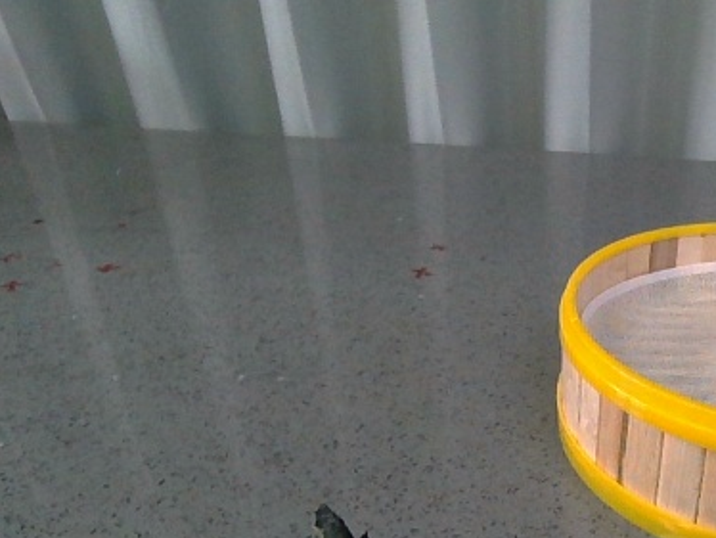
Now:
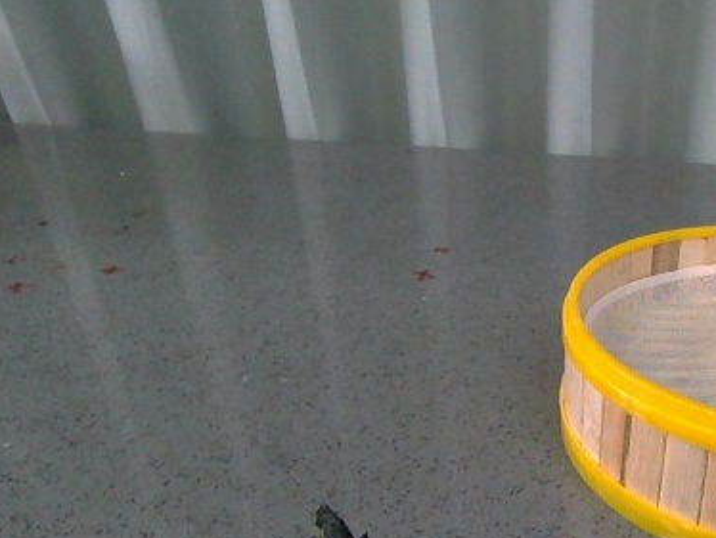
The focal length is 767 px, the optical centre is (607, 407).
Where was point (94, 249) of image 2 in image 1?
[90, 248]
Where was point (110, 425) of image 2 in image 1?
[105, 425]
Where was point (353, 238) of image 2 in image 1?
[350, 236]
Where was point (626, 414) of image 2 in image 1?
[623, 412]
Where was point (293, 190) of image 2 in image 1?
[290, 188]
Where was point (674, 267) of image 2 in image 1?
[672, 264]
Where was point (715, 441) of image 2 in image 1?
[712, 439]
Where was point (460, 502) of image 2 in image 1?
[457, 501]
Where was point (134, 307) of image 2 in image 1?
[130, 305]
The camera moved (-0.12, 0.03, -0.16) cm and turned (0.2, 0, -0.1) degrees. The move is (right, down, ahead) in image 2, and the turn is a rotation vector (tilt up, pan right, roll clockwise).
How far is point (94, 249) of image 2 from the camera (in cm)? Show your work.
In image 1: (90, 248)
Lens distortion: small
Without the rotation = (90, 248) rotated by (-0.2, 0, 0.1) degrees = (91, 250)
Shift in x = 91 - 94 = -3 px, too small to triangulate
Depth ~ 54.5 cm
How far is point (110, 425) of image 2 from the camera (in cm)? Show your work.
In image 1: (105, 425)
Lens distortion: small
Without the rotation = (105, 425) rotated by (-0.2, 0, 0.1) degrees = (105, 427)
Shift in x = 105 - 110 = -5 px, too small to triangulate
Depth ~ 36.5 cm
